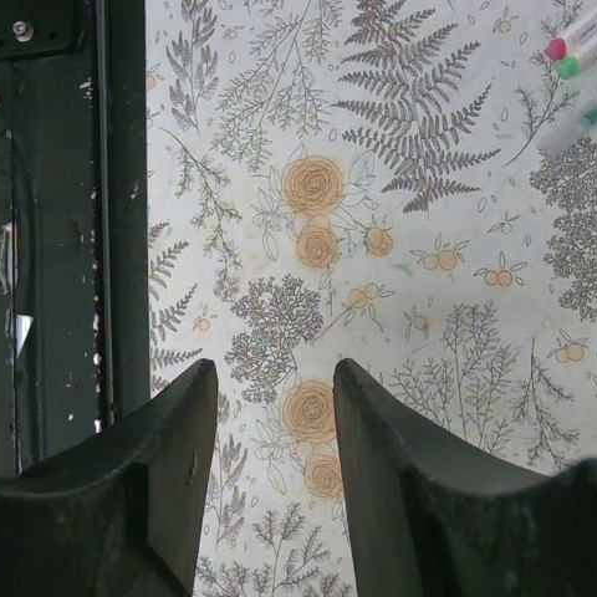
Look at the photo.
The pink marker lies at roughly 13.2 inches from the camera.
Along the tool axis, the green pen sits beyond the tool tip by 8.9 inches.
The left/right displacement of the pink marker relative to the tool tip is 7.5 inches right.
